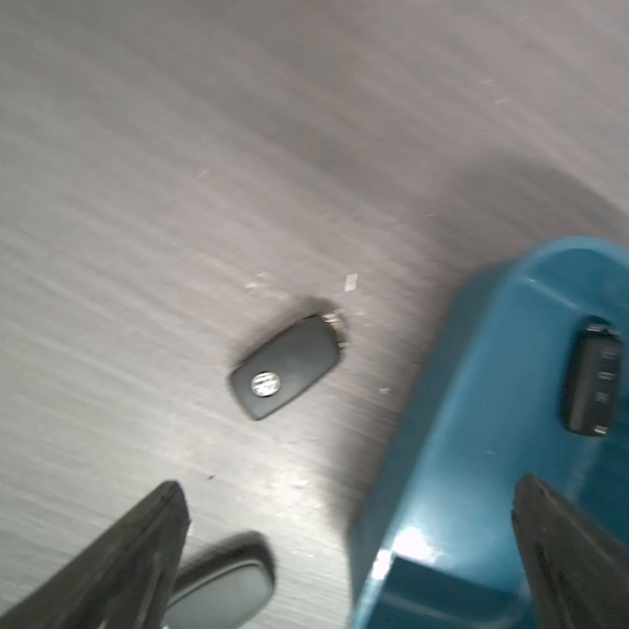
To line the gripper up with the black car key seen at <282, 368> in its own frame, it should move 3.4 centimeters to the left and 3.0 centimeters down.
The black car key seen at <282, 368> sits 10.8 centimeters from the gripper's fingertips.
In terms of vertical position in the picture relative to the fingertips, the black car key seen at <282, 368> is further up.
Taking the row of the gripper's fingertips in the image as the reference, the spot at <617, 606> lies below it.
